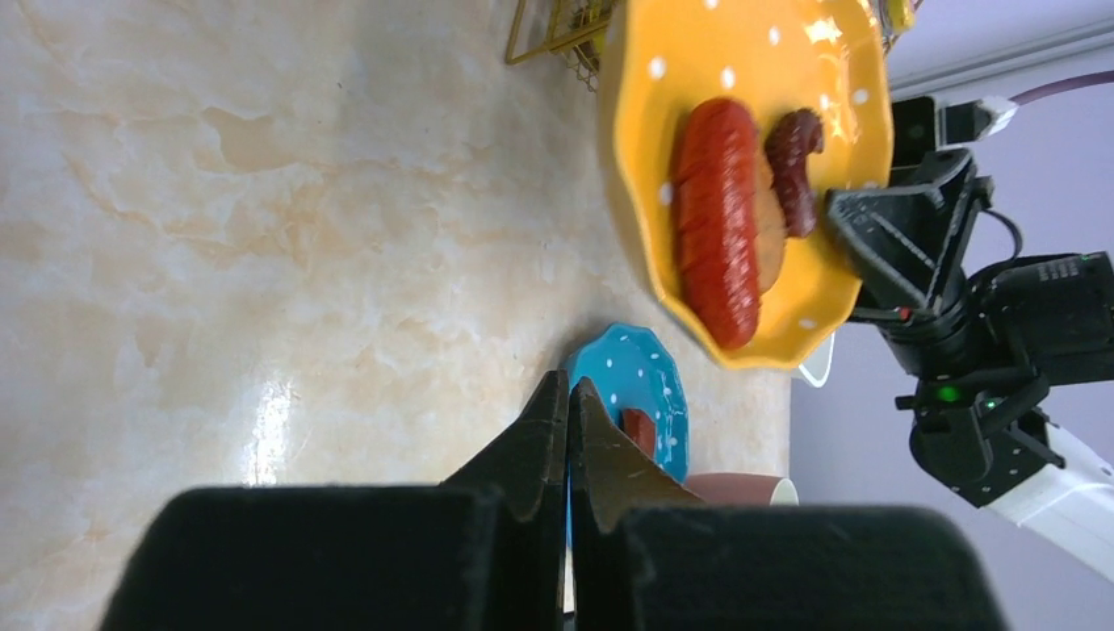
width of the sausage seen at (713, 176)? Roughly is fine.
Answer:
Probably around 1 inch.
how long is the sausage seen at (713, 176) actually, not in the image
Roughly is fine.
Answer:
It's about 4 inches long.
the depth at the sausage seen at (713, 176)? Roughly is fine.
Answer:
8 inches or so.
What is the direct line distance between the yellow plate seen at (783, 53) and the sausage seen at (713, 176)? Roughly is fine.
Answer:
Around 4 inches, point to point.
